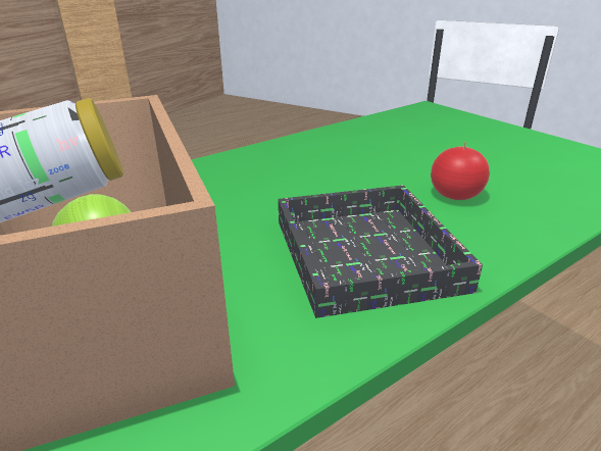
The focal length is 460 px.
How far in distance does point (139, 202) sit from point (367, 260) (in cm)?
29.3

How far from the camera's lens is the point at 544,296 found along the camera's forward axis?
1.69m

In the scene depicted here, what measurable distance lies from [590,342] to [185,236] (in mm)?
1596

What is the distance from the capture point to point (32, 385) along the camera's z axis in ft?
1.02

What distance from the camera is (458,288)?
48.2 centimetres

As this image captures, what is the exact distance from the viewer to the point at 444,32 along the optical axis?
1.79 metres

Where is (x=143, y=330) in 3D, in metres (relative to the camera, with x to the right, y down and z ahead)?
(-0.111, 0.074, 0.325)

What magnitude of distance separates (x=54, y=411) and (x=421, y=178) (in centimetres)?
59.3

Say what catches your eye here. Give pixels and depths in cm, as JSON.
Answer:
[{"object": "tray", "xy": [372, 248], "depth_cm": 56.1}, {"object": "jar", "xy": [38, 159], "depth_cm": 39.3}]

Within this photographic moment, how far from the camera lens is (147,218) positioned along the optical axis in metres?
0.29

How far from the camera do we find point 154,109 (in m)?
0.49

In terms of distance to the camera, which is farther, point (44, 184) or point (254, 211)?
point (254, 211)

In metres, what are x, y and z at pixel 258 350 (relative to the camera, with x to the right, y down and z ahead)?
(-0.038, 0.114, 0.421)

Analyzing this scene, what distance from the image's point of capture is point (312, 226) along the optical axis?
60.8 cm

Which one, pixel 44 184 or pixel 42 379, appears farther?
pixel 44 184

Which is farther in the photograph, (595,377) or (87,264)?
(595,377)

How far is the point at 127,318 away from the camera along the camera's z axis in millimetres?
315

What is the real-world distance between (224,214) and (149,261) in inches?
13.49
